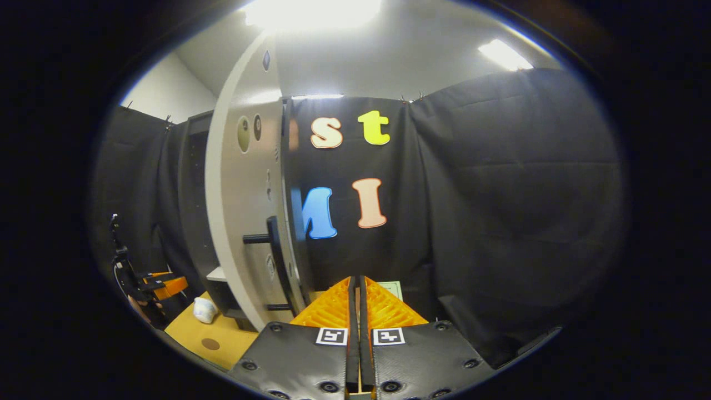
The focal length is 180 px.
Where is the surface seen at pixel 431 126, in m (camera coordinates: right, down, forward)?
(0.435, -0.513, 0.869)

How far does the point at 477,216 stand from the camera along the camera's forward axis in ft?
2.19

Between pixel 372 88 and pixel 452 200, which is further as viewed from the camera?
pixel 372 88

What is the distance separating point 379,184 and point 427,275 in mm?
662

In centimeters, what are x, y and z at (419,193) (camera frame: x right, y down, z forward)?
(35.0, -7.1, 93.3)

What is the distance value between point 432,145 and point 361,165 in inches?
16.81

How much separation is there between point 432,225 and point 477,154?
47.3cm

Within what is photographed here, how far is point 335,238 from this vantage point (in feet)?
3.05

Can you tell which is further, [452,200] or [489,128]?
[452,200]

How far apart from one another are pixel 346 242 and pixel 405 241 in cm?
33.8

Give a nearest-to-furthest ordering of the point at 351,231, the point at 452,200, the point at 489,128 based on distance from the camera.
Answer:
the point at 489,128, the point at 452,200, the point at 351,231

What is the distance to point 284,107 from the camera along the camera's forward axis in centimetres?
39.9

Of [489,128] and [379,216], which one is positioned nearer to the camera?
[489,128]

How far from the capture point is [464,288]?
680 millimetres

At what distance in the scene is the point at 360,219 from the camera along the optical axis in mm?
958

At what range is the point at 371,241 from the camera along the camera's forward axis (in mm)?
968

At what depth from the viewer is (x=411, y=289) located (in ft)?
3.17

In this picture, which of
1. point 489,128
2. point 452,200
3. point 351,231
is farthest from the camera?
point 351,231

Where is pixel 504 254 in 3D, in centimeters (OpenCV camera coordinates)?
(63.7, 24.4, 53.5)

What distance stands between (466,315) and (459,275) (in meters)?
0.29

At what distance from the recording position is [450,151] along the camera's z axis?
0.78 m

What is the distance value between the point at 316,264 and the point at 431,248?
2.110 feet

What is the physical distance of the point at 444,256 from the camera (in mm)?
809
